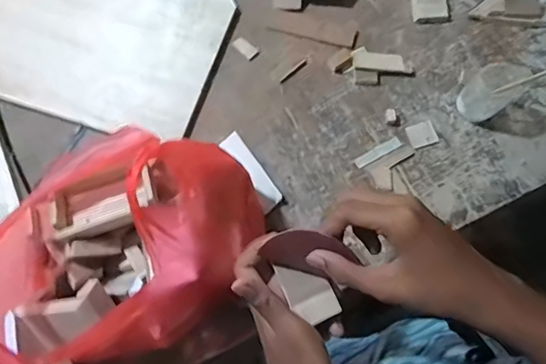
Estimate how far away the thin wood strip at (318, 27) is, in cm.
82.7
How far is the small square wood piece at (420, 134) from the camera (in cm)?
75.9
